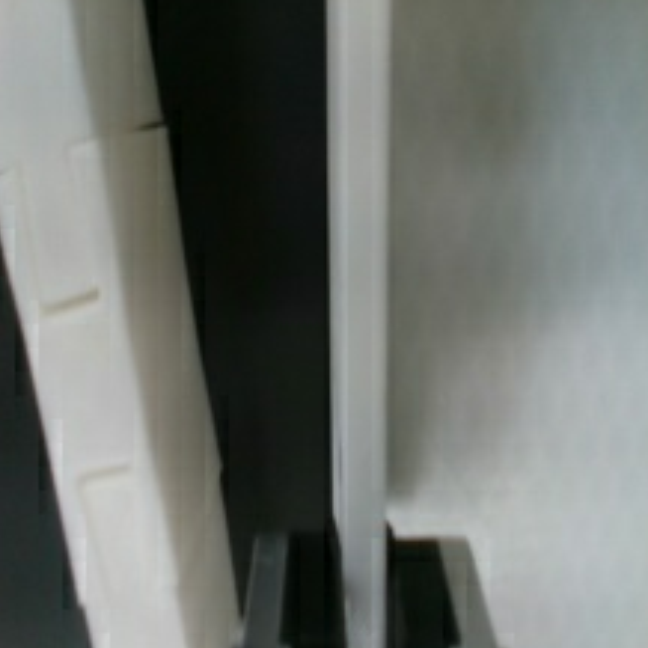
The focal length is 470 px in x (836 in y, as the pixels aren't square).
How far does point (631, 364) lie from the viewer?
4.21 inches

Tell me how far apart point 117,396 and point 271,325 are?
36mm

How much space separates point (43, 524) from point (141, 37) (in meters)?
0.080

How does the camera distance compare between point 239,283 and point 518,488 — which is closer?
point 518,488

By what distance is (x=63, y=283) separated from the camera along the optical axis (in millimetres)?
88

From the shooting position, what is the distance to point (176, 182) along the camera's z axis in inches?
4.33

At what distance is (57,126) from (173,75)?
0.029 metres

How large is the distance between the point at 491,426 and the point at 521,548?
16 mm

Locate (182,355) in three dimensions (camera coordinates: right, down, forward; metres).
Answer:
(-0.032, 0.004, 0.106)

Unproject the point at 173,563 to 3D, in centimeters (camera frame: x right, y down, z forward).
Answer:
(-3.1, 2.8, 9.7)

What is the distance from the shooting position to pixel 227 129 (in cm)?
10.8

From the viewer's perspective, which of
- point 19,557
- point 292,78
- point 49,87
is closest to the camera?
point 49,87

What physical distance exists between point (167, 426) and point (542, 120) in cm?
8.3

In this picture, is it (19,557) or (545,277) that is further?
(19,557)

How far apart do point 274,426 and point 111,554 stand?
0.039 meters

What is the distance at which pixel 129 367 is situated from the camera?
90mm

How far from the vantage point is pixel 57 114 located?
82 millimetres

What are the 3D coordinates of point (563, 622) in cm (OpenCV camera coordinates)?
(5.2, 3.6, 10.2)

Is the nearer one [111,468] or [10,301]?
[111,468]

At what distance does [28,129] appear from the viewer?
0.083m

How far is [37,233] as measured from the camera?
86mm

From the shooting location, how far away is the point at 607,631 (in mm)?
117

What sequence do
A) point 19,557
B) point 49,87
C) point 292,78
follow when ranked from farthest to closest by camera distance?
point 19,557, point 292,78, point 49,87
